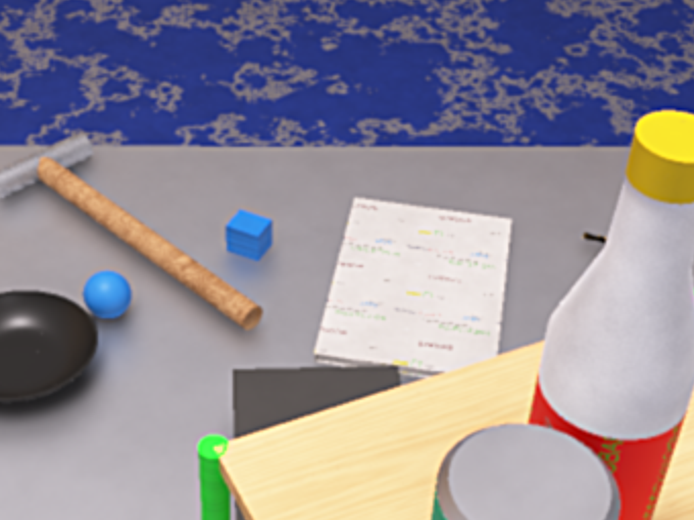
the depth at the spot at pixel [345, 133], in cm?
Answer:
296 centimetres.
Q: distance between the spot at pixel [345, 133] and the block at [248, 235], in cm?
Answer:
177 centimetres.
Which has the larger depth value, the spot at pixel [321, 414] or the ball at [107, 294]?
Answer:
The ball at [107, 294].
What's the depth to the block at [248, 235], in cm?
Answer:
121 centimetres.
